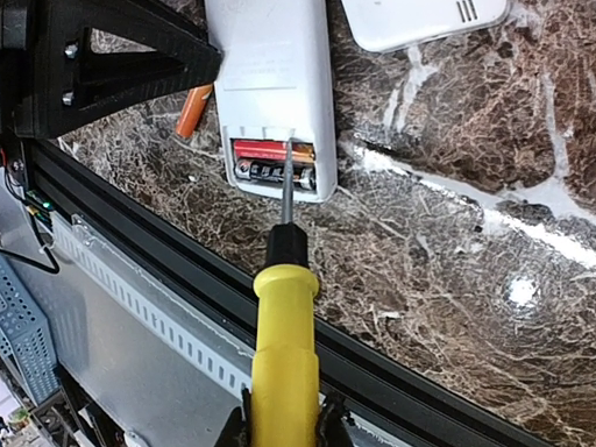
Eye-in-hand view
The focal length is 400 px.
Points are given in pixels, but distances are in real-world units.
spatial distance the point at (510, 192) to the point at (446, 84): 4.6 centimeters
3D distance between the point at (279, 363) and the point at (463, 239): 9.6 centimeters
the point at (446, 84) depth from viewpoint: 13.1 centimeters
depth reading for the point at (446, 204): 15.0 centimeters
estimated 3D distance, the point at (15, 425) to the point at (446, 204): 357.2 centimeters
